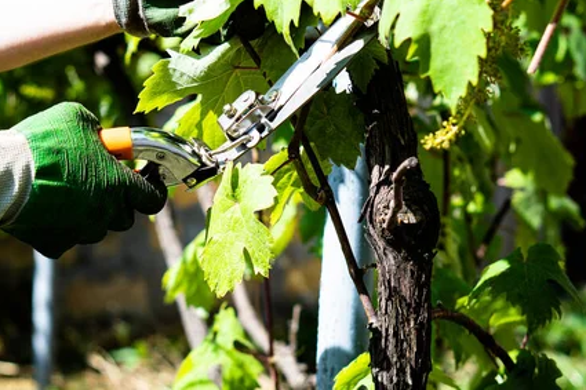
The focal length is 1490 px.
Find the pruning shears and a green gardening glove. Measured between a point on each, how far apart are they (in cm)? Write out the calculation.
Pruning shears: at (247, 109), depth ~ 106.2 cm
Green gardening glove: at (50, 183), depth ~ 106.0 cm
Difference in the image plane ~ 15.0 cm
Depth difference = 106.2 - 106.0 = 0.2 cm
Straight-line distance = sqrt(difference in the image plane**2 + depth difference**2) = sqrt(15.0**2 + 0.2**2) = 15.0 cm
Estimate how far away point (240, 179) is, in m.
1.065
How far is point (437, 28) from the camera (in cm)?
91.3
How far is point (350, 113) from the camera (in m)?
1.077
